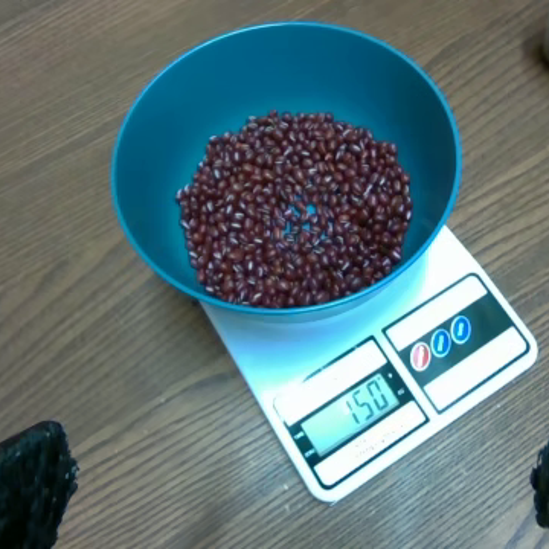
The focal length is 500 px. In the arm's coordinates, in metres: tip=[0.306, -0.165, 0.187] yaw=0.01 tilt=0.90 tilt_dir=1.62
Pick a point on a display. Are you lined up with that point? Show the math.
Display: at (368, 401)
Where the gripper would land if lowered straight down: (325, 487)
Gap right in the picture ≈ 0.023 m
Gap up in the picture ≈ 0.044 m
Picture right, in the arm's axes = (cos(yaw), sin(yaw)) = (cos(0.01), sin(0.01)) = (1.000, 0.010)
Picture up, in the arm's axes = (-sin(yaw), cos(yaw)) = (-0.010, 1.000)
Move = gap right * picture right + gap up * picture up = 0.023 * (1.000, 0.010) + 0.044 * (-0.010, 1.000) = (0.023, 0.044) m
Target = tip + move = (0.306, -0.165) + (0.023, 0.044) = (0.329, -0.121) m
Distance to move = sqrt(0.023^2 + 0.044^2) = 0.050 m
Lined up (within 0.02 m)? 0.050 >= 0.02, so no
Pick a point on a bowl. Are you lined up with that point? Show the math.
Bowl: at (298, 67)
Where the gripper would land if lowered straight down: (325, 487)
Gap right in the picture ≈ -0.015 m
Gap up in the picture ≈ 0.221 m
Picture right, in the arm's axes = (cos(yaw), sin(yaw)) = (cos(0.01), sin(0.01)) = (1.000, 0.010)
Picture up, in the arm's axes = (-sin(yaw), cos(yaw)) = (-0.010, 1.000)
Move = gap right * picture right + gap up * picture up = -0.015 * (1.000, 0.010) + 0.221 * (-0.010, 1.000) = (-0.017, 0.221) m
Target = tip + move = (0.306, -0.165) + (-0.017, 0.221) = (0.289, 0.056) m
Distance to move = sqrt((-0.017)^2 + 0.221^2) = 0.222 m
Lined up (within 0.02 m)? 0.222 >= 0.02, so no
